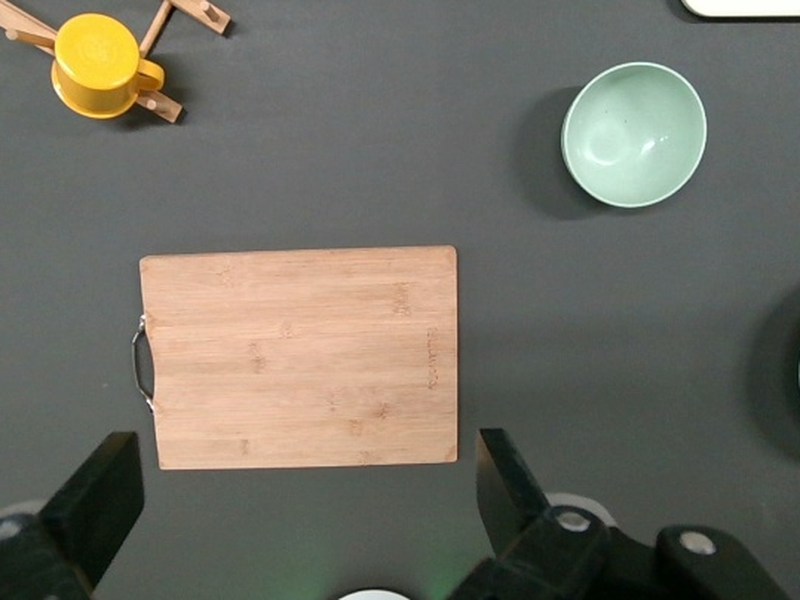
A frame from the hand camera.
I can touch the yellow cup with my fingertips by moving 0.20 metres to the left, 0.18 metres up and 0.34 metres forward.
